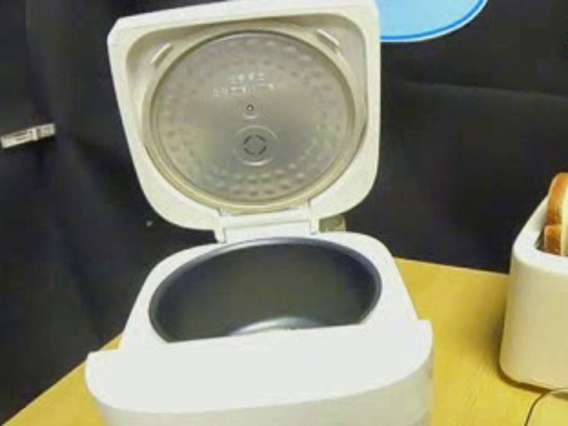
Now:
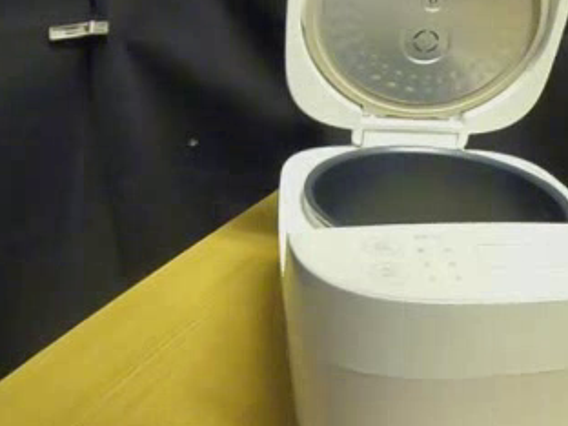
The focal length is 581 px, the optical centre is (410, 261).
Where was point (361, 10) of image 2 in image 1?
[190, 126]
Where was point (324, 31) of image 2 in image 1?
[164, 150]
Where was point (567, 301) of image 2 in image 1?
[271, 407]
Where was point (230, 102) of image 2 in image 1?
hidden
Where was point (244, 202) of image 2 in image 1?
hidden
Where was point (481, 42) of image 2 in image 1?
[306, 137]
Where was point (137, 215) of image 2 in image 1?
[109, 290]
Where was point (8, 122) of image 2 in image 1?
out of view
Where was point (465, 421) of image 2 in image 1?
out of view
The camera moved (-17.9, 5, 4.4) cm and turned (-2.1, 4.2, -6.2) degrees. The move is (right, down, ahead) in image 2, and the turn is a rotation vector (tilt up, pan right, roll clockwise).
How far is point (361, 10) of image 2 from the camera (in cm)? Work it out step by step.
Same point in image 1: (190, 126)
Lens distortion: too large to triangulate
Depth ~ 42.7 cm
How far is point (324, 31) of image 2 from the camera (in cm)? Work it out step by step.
Same point in image 1: (164, 150)
Lens distortion: too large to triangulate
Depth ~ 43.4 cm
